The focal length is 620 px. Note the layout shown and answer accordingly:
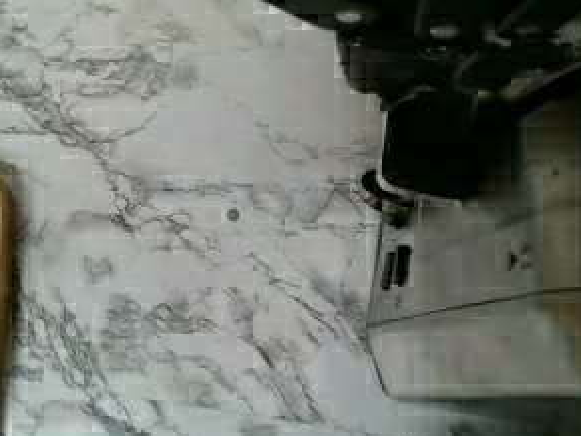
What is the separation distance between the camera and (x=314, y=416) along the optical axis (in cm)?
27.6

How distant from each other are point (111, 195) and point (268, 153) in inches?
2.99

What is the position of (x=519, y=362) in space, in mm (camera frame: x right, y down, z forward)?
(59, 37, 159)

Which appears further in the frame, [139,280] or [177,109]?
[177,109]

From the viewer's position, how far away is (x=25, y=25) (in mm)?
298

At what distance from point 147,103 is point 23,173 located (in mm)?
65

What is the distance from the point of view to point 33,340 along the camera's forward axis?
0.265 meters

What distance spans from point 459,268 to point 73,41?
0.216m

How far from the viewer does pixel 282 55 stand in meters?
0.315

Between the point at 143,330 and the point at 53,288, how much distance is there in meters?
0.043

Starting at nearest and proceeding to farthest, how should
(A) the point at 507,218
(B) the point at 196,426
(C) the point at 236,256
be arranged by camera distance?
1. (A) the point at 507,218
2. (B) the point at 196,426
3. (C) the point at 236,256

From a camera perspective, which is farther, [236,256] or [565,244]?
[236,256]

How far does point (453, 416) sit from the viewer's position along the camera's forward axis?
11.25 inches

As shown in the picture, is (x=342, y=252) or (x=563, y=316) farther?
(x=342, y=252)

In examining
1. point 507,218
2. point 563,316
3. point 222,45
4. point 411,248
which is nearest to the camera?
point 563,316

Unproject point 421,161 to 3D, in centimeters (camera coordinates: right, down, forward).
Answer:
(3.9, -1.7, 18.4)

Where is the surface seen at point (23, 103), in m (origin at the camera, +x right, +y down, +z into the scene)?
(-0.123, -0.053, 0.289)

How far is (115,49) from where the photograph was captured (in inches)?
11.90

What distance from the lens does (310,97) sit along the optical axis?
31.3 cm

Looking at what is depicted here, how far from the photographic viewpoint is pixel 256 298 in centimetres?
28.5

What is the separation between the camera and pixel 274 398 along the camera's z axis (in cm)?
27.6

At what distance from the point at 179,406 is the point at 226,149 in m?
0.120

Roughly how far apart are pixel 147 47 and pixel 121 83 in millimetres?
23
